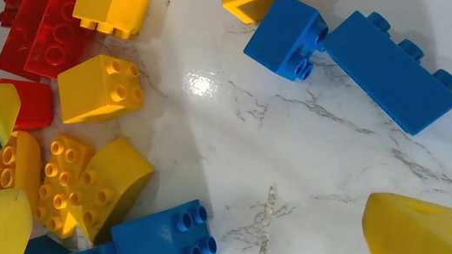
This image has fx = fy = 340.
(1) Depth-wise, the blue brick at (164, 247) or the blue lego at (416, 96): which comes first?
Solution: The blue lego.
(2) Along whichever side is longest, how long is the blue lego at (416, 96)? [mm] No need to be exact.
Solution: 47 millimeters.
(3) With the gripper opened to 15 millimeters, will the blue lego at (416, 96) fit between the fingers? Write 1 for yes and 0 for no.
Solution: 0
